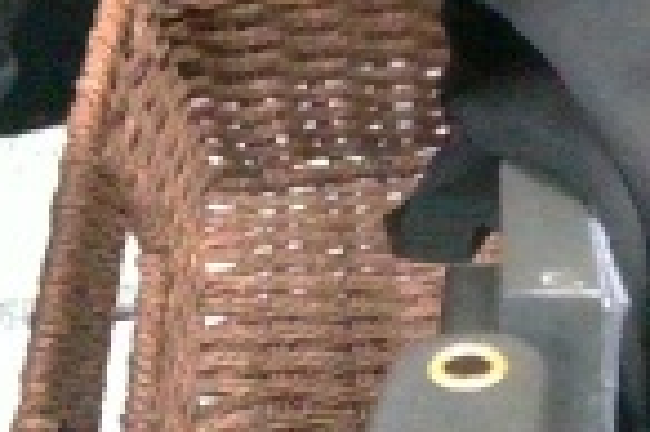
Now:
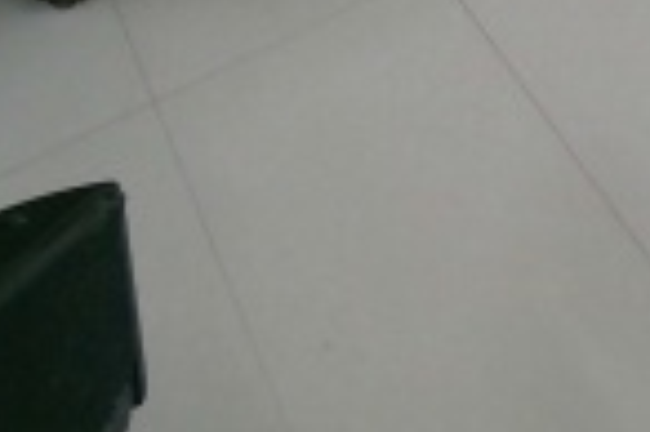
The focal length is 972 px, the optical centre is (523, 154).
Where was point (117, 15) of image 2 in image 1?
out of view
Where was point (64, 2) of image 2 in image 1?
out of view
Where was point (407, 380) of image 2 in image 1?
out of view
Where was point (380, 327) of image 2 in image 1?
out of view
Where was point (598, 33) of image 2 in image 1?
out of view
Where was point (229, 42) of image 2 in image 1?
out of view
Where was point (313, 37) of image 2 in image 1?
out of view
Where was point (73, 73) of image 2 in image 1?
out of view
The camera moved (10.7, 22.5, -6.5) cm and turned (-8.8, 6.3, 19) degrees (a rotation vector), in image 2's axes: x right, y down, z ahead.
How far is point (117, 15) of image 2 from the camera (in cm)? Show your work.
In image 1: out of view, so can't triangulate
Depth ≈ 30.3 cm
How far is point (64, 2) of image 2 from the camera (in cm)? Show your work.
In image 1: out of view, so can't triangulate
Depth ≈ 30.4 cm
